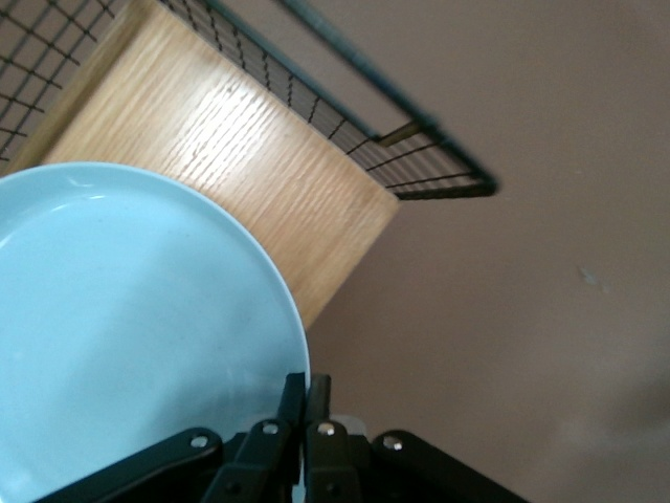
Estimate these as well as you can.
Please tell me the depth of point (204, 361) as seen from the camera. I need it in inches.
6.9 in.
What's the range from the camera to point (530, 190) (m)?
Estimated at 0.386 m.
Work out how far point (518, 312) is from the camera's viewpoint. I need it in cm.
40.0 cm or so.
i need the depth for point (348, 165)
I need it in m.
Approximately 0.196 m.
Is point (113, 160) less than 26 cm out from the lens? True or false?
True.
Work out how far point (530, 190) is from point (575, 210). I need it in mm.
About 53 mm apart.
